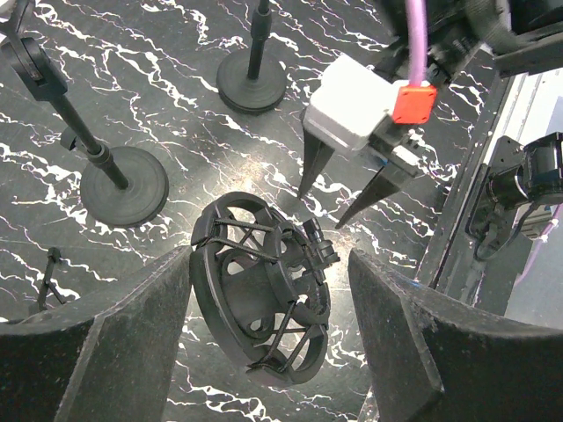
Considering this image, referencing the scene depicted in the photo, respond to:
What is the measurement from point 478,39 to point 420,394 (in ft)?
0.845

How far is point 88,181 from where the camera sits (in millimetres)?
459

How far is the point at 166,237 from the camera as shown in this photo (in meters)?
0.474

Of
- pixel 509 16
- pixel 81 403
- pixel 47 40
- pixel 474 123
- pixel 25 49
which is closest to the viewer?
pixel 81 403

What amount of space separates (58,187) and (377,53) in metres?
0.551

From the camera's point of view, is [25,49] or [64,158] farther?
[64,158]

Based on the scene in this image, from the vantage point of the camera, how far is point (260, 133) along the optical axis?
0.530 meters

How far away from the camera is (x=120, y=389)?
7.9 cm

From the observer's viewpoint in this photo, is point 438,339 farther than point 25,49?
No

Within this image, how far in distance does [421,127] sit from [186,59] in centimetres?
40.2

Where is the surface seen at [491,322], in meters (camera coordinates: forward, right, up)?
(0.072, 0.045, -0.023)

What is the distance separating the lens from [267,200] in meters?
0.510

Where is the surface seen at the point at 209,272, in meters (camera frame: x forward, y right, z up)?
(0.139, -0.026, -0.024)

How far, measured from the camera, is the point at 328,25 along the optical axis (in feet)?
1.951

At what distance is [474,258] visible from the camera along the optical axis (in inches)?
21.49

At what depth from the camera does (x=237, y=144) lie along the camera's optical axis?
0.520m

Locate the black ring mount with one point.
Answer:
(259, 291)

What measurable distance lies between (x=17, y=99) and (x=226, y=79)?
29.8 cm
